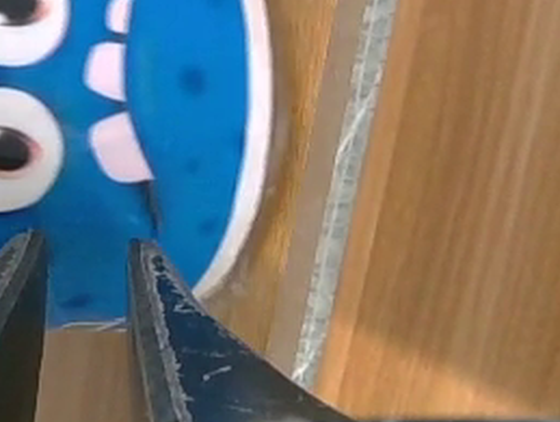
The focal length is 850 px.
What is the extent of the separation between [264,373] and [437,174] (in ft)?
1.199

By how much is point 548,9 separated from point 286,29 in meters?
0.262

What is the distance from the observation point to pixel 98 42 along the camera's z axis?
145 millimetres

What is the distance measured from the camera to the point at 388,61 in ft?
1.541

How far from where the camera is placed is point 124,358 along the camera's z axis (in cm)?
21.7

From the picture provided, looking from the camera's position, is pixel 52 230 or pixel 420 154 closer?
pixel 52 230

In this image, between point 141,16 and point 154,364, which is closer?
point 154,364

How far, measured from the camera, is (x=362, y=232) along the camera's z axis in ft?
1.562

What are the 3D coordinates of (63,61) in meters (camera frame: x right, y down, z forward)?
(-0.037, -0.026, 0.141)

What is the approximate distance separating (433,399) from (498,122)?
137 millimetres

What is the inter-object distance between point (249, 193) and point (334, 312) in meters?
0.324

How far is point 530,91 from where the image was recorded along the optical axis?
409 millimetres

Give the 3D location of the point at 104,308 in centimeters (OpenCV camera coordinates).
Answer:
(-3.5, 1.9, 16.8)

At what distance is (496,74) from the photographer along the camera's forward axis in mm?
422

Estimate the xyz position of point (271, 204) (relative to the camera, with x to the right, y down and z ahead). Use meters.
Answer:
(-0.002, -0.002, 0.181)

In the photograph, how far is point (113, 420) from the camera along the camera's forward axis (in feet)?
0.719

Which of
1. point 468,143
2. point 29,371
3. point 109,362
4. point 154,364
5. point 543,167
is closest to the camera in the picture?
point 154,364

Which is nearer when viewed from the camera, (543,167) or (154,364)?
(154,364)

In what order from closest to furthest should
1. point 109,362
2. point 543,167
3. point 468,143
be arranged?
point 109,362 < point 543,167 < point 468,143

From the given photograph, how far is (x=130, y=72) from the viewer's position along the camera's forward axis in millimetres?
149

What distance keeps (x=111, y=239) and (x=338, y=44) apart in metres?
0.060

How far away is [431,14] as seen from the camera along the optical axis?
1.477 ft

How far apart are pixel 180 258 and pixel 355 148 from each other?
1.066 feet
